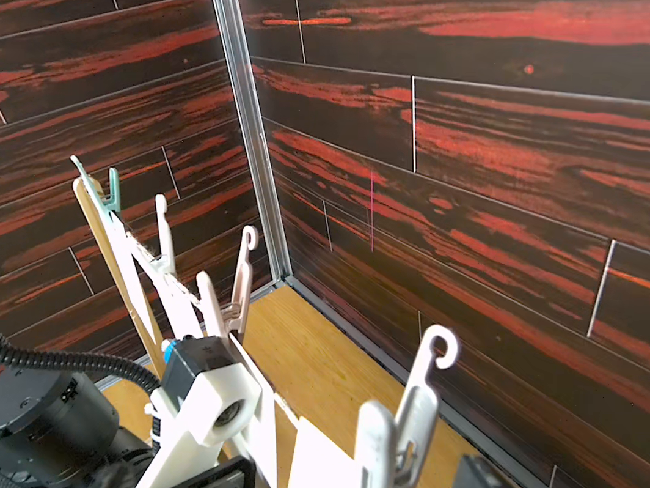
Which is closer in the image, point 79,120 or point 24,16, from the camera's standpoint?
point 24,16

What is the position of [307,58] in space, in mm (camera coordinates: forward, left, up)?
(648, 30, 271)

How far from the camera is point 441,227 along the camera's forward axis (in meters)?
0.555

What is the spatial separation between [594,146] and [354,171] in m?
0.345

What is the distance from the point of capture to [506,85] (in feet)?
1.338

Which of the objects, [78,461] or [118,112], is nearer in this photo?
[78,461]

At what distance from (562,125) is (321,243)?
0.536 metres

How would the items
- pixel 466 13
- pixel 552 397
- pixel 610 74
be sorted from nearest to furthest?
pixel 610 74 → pixel 466 13 → pixel 552 397

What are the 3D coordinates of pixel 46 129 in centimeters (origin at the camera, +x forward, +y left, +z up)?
(66.8, 48.4, 18.5)

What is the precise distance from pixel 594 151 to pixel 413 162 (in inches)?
8.26

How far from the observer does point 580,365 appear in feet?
1.552

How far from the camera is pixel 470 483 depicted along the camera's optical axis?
0.289 feet

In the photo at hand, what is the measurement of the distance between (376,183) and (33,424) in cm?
50.7

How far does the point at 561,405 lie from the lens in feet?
1.694

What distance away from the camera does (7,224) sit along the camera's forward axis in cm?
67.8

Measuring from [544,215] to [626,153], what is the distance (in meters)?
0.091

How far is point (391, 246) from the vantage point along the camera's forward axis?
663 mm

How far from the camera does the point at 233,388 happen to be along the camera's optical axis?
0.678 feet

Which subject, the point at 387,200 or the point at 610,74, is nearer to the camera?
the point at 610,74

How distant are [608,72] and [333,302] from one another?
0.673m

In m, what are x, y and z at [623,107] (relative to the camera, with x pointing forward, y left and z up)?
(0.343, -0.229, 0.098)

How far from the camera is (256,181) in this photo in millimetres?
929

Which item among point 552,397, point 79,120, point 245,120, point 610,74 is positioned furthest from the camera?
point 245,120
